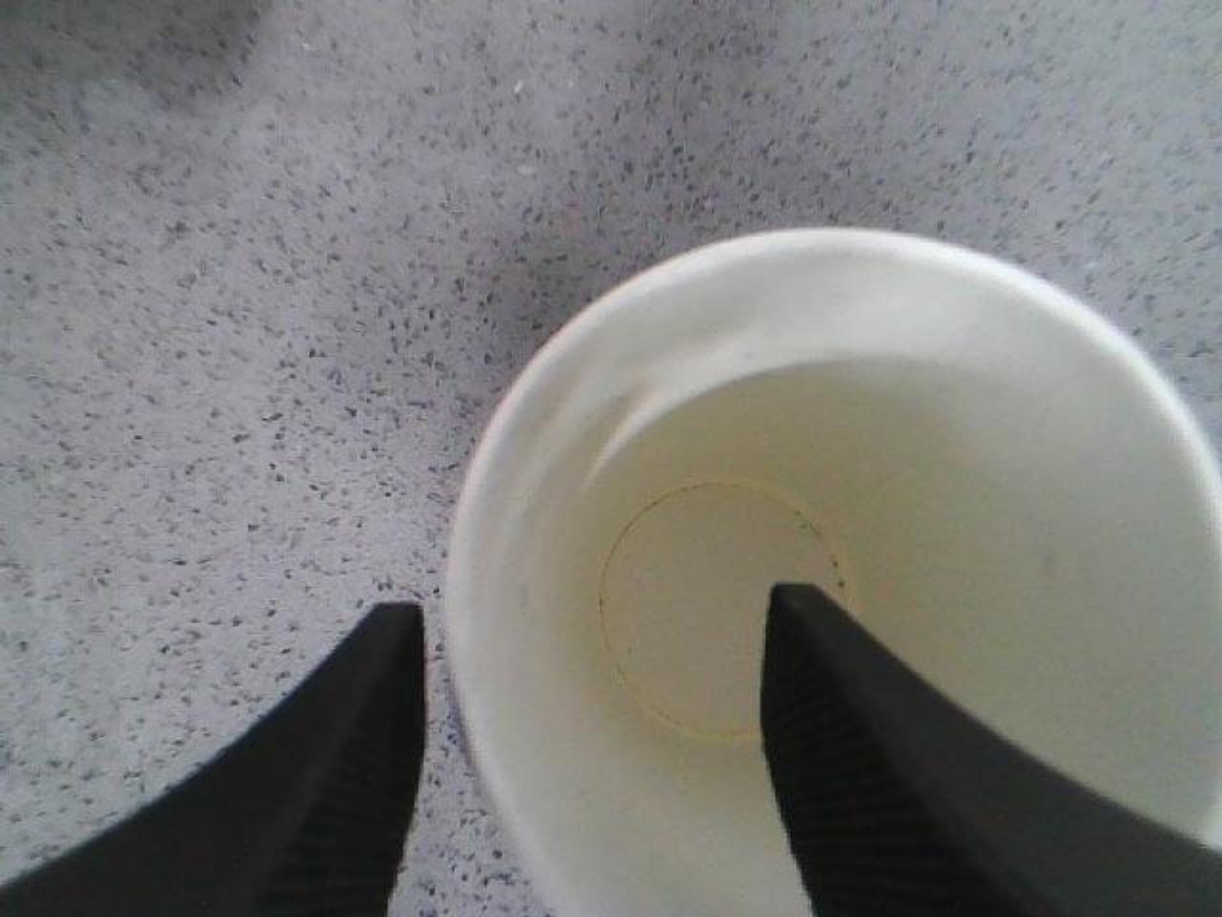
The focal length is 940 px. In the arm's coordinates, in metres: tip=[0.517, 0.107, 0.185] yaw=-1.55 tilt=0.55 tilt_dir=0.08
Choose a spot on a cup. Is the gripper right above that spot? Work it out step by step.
Cup: pixel (884, 419)
Where the gripper would land: (594, 620)
Offset right in the picture: about 0.047 m
Offset up in the picture: about 0.036 m
Picture right, in the arm's axes = (cos(yaw), sin(yaw)) = (cos(-1.55), sin(-1.55)) = (0.021, -1.000)
Picture up, in the arm's axes = (-sin(yaw), cos(yaw)) = (1.000, 0.021)
Move = offset right * picture right + offset up * picture up = 0.047 * (0.021, -1.000) + 0.036 * (1.000, 0.021) = (0.037, -0.046) m
New position = tip + move = (0.517, 0.107) + (0.037, -0.046) = (0.554, 0.061) m
Length of the move = sqrt(0.037^2 + (-0.046)^2) = 0.059 m
Lined up (within 0.02 m)? 0.059 >= 0.02, so no
